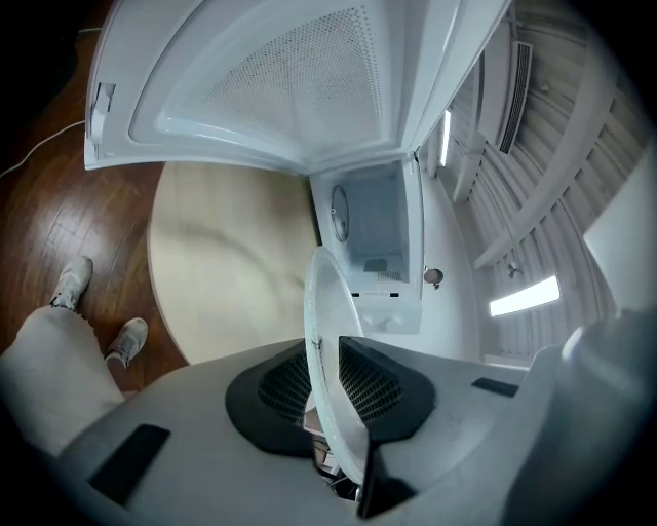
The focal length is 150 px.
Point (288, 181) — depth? About 29.3 cm from the camera.
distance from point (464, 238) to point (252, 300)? Approximately 382.1 cm.
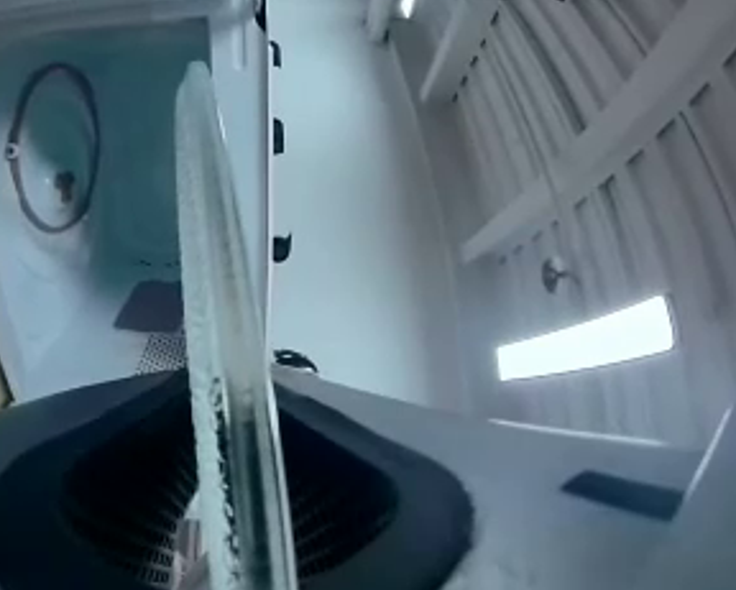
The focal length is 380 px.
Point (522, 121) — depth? About 286.2 cm from the camera.
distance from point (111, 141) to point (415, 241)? Approximately 313.1 cm.
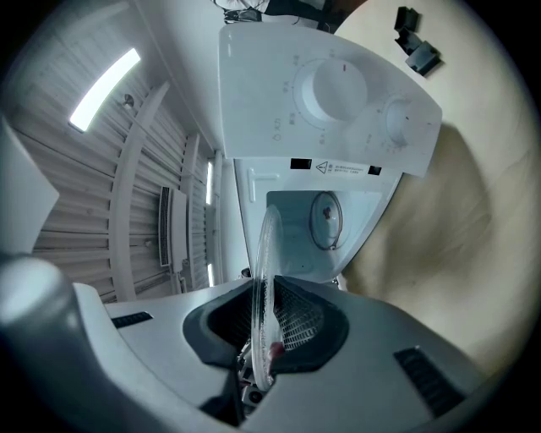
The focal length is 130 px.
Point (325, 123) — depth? About 7.2 cm from the camera.
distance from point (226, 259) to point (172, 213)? Approximately 251.0 cm.
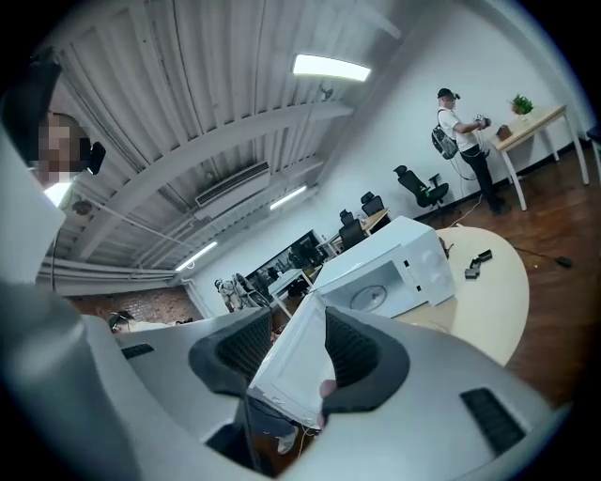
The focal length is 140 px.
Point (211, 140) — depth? About 136.8 cm from the camera.
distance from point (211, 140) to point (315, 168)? Approximately 320.3 cm.
